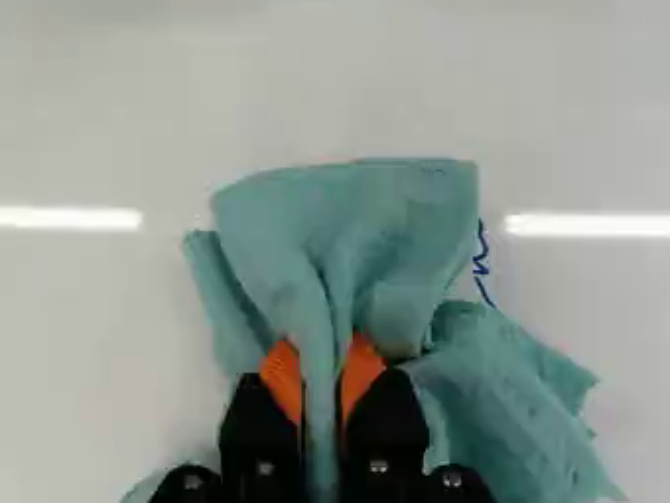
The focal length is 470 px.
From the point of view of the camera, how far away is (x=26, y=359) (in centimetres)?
21.2

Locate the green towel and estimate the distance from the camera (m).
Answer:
(351,241), 0.161 m

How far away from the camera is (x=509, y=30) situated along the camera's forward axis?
0.265 meters

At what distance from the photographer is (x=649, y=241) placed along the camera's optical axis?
0.225 meters

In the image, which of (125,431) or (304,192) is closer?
(304,192)

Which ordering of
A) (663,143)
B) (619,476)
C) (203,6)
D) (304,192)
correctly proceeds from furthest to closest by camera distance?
(203,6), (663,143), (619,476), (304,192)

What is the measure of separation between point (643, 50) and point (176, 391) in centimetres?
29.4

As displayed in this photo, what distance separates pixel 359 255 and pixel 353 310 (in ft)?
0.062

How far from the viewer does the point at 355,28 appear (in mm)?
269

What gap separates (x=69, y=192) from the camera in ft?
0.787

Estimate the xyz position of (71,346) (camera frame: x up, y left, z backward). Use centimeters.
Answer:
(-4.4, 12.4, -21.4)

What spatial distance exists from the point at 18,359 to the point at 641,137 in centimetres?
32.2

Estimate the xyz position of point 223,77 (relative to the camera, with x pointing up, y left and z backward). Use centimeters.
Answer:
(9.5, 6.1, -26.0)

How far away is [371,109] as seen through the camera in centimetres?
25.1

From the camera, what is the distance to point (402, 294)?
16.3cm

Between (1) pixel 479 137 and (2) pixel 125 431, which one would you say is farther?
(1) pixel 479 137

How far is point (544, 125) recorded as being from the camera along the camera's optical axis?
0.246 m

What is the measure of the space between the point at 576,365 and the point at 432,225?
0.092m
